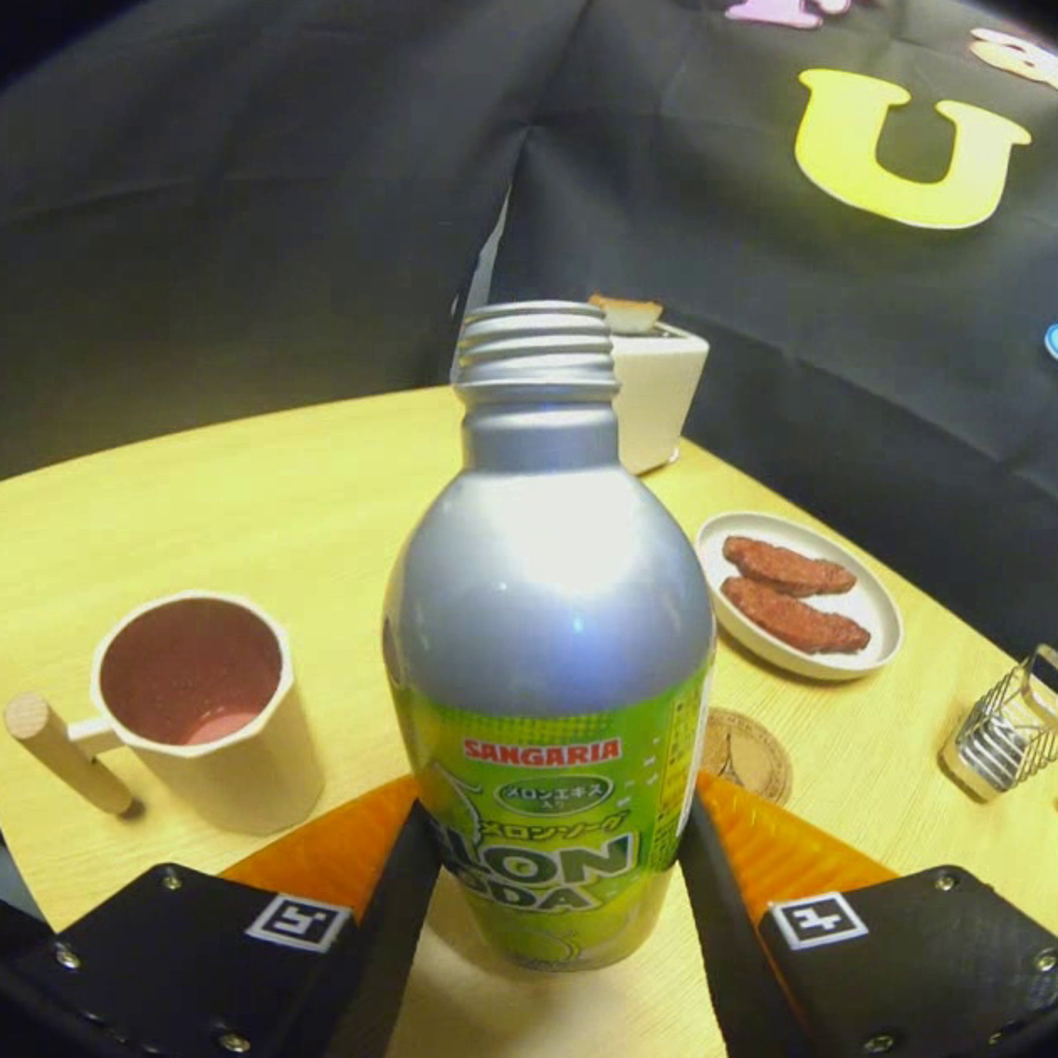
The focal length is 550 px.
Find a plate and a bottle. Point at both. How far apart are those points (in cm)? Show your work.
Plate: pixel (862, 603), depth ≈ 41.8 cm
Bottle: pixel (549, 628), depth ≈ 7.9 cm
Offset across the image ≈ 26.0 cm
Depth offset = 41.8 - 7.9 = 33.9 cm
Straight-line distance = sqrt(offset across the image^2 + depth offset^2) = sqrt(26.0^2 + 33.9^2) = 42.7 cm
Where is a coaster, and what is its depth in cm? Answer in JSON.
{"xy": [743, 754], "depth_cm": 25.7}
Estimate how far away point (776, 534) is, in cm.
49.9
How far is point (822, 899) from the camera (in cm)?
6.9
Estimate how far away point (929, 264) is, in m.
0.428
